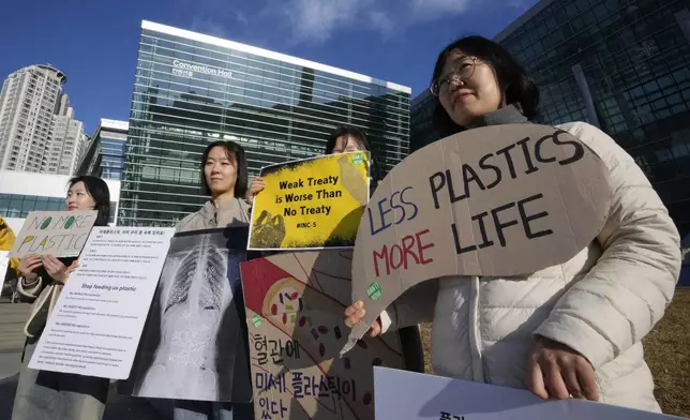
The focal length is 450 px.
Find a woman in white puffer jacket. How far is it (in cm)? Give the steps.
Location: (554, 300)
Opposite edges: (477, 36), (586, 396)
Size in the image = √((586 − 477)² + (396 − 36)²) = 376 px
Actual size ≈ 82.0 cm
Depth = focal length × actual size / size in the image = 450 × 82.0 / 376 = 98.1 cm
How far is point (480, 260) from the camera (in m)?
1.058
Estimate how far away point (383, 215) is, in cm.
131.8
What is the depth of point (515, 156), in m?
1.063
